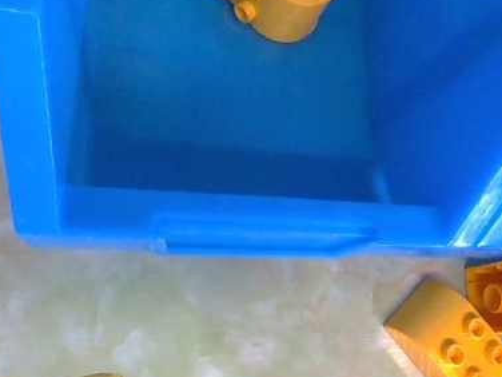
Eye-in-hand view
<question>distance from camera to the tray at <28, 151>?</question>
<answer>About 0.127 metres.</answer>
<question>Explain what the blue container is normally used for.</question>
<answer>It is normally used for holding or storing small items.</answer>
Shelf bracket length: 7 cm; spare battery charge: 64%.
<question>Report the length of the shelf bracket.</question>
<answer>The shelf bracket is 7 cm long.</answer>
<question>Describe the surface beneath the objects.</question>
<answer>A pale, mottled surface</answer>
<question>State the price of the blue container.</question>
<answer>I can't tell its price from the photo.</answer>
